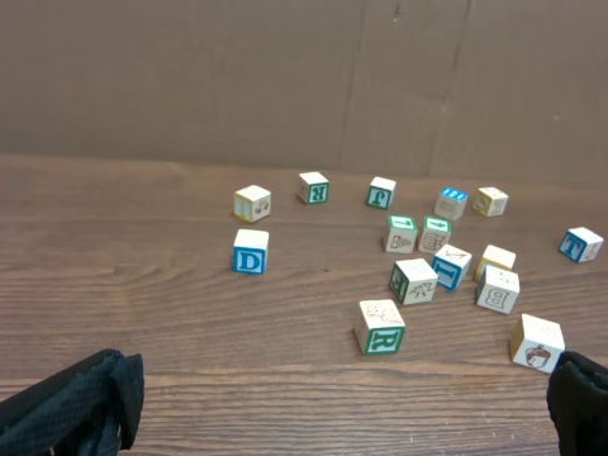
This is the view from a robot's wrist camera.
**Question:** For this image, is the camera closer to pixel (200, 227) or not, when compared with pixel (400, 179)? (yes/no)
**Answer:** Yes

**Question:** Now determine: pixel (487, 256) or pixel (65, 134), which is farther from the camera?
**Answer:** Pixel (65, 134)

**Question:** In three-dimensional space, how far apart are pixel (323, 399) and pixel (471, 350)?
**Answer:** 5.4 inches

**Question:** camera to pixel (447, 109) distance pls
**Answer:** 24.0 inches

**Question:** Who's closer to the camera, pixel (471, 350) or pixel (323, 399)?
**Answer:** Pixel (323, 399)

